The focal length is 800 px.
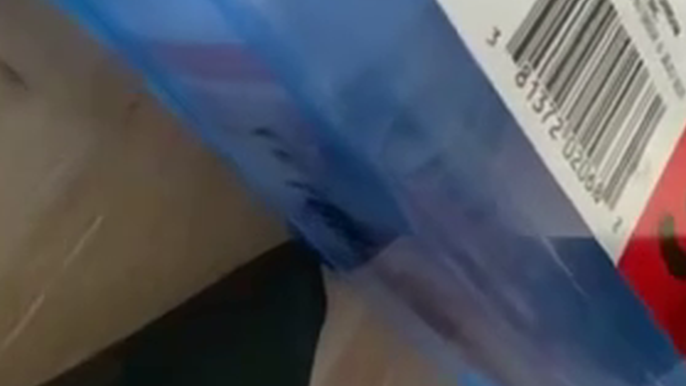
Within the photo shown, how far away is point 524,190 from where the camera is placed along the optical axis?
0.09 meters

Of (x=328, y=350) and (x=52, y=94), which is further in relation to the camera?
(x=328, y=350)

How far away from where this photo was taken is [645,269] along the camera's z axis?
9.8 centimetres

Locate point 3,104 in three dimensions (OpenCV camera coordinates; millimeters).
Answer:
(-28, -7, 69)

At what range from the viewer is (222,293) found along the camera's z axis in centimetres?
8.7

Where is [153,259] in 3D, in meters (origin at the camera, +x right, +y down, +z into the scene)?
(-0.018, 0.006, 0.082)

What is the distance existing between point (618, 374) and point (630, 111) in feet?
0.11

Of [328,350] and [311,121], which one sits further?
[328,350]

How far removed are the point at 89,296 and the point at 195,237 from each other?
1.2 centimetres

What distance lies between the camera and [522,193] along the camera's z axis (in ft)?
0.29

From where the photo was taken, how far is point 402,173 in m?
0.08

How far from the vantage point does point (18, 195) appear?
71 millimetres

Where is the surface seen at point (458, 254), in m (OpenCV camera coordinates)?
(0.013, 0.007, 0.085)

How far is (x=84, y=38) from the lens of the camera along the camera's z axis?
7.4cm

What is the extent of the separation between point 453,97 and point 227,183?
0.083 feet

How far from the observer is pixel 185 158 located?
8.3 cm

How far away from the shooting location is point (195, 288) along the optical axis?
3.40 inches

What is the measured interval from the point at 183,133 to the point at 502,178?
1.33 inches

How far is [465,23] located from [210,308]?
3.9cm

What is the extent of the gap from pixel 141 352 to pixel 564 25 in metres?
0.06
